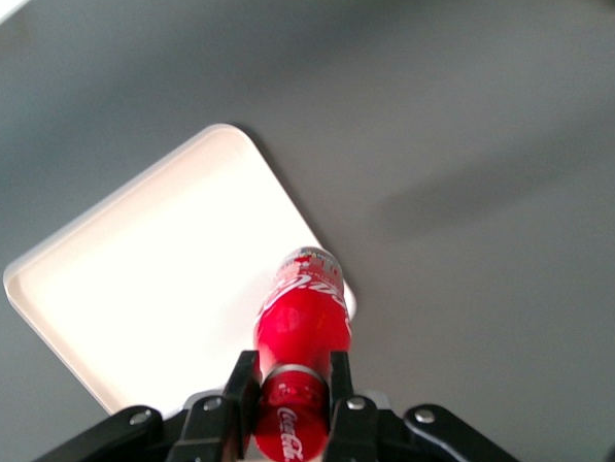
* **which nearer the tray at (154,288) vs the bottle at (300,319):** The bottle.
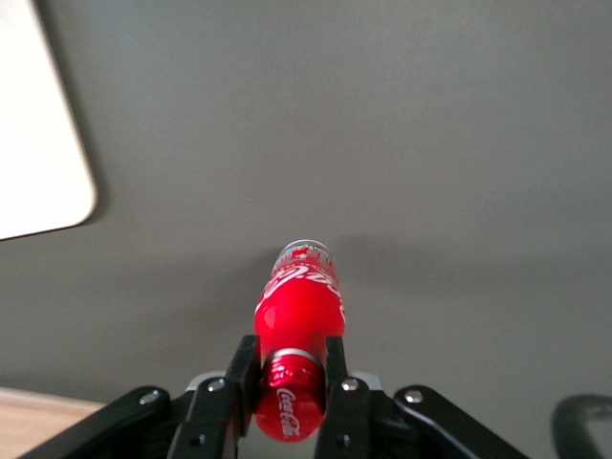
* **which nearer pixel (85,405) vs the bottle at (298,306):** The bottle at (298,306).
